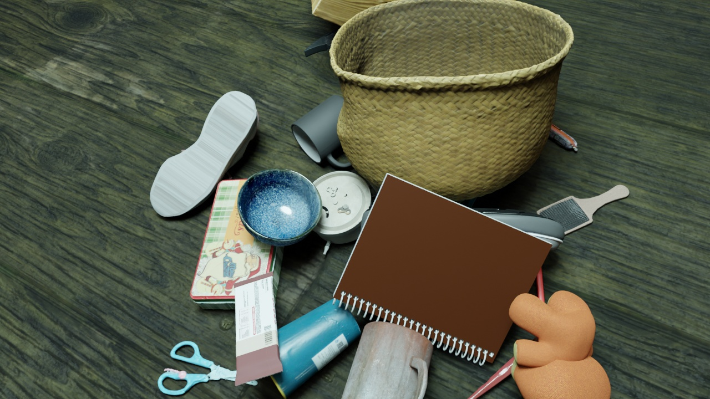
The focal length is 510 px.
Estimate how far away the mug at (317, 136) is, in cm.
82.9
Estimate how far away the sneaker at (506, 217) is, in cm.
65.2
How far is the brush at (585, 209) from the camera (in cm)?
72.0
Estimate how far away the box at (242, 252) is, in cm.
75.1
